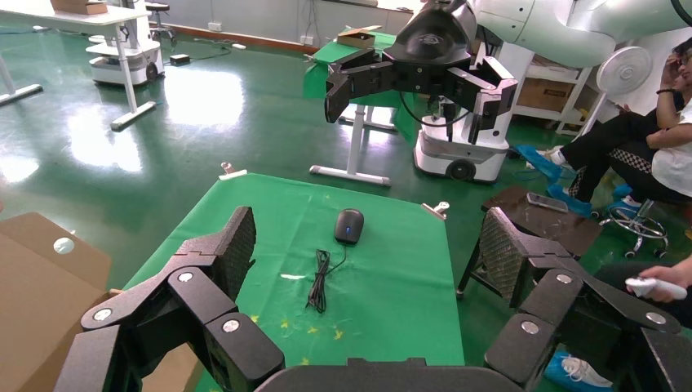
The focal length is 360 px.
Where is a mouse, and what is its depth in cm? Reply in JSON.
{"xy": [352, 220], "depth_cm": 77.1}
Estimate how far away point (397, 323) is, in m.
0.596
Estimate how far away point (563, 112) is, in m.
3.622
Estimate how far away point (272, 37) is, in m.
4.743
